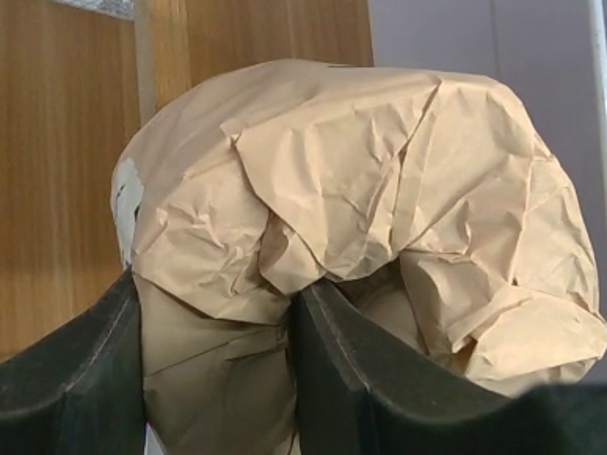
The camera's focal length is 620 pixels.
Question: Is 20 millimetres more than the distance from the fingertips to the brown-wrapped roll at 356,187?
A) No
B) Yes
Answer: A

